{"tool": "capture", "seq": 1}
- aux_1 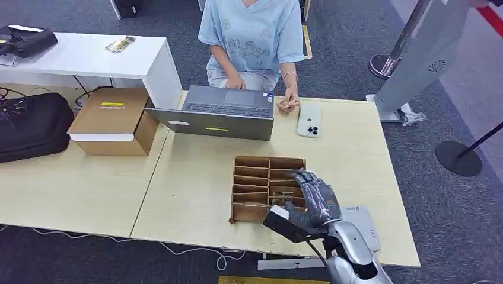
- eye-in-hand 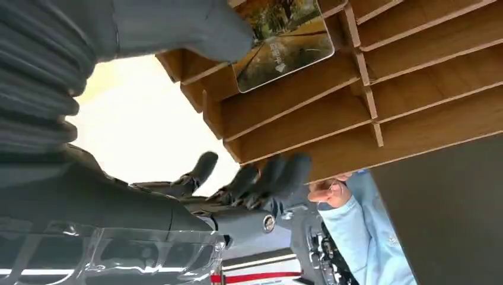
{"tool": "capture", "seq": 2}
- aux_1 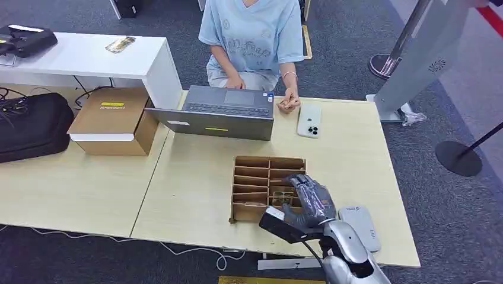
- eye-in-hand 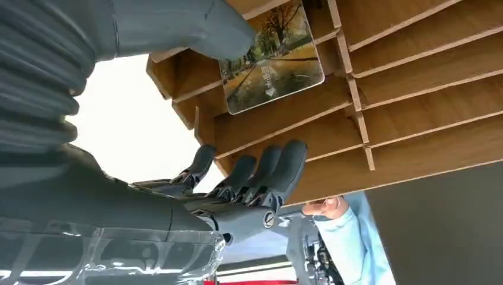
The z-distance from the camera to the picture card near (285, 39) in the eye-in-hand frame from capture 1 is 14 cm.
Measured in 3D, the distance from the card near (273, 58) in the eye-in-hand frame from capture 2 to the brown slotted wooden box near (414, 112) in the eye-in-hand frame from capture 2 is 10 cm.
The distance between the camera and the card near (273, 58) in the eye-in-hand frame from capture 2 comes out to 14 cm.
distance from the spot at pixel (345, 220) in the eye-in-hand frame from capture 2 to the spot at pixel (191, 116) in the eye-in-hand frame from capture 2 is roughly 71 cm
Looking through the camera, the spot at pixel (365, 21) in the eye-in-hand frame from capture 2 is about 13 cm away.
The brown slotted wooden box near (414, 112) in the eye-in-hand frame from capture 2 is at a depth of 16 cm.
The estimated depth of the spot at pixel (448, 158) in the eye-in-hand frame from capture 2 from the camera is 17 cm.
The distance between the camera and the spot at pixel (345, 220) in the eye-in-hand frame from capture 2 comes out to 76 cm.
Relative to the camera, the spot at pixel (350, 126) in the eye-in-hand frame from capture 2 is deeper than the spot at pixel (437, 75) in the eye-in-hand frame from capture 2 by 4 cm.
